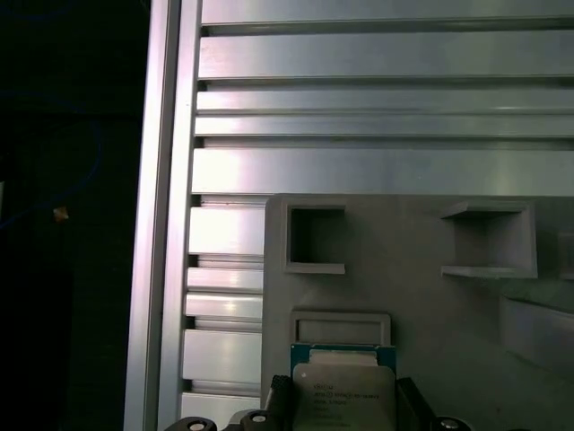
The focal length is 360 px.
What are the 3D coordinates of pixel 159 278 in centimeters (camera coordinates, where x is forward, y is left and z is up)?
(23.1, 8.4, -3.8)

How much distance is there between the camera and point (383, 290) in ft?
0.693

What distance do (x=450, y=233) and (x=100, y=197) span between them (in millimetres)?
1115

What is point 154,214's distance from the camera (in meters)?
0.231

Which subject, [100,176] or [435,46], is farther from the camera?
[100,176]

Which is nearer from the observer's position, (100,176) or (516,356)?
(516,356)

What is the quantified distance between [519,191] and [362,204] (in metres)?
0.096

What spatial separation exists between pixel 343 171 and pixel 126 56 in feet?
3.842

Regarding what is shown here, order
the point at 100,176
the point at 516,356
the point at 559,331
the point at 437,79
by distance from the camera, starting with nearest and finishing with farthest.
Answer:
1. the point at 559,331
2. the point at 516,356
3. the point at 437,79
4. the point at 100,176

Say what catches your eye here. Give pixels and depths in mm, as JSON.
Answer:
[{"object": "grey fixture plate", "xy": [430, 305], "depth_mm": 208}]

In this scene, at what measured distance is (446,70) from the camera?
0.225 m

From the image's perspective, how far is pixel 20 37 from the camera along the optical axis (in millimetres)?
1183

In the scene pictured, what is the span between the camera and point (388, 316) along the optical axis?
201mm

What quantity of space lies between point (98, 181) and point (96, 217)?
112 mm

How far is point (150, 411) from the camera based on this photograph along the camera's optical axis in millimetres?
224

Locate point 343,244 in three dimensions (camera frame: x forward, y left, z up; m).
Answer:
(0.216, -0.034, -0.015)

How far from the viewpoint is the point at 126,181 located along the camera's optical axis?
3.576ft

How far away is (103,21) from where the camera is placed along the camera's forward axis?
3.779ft
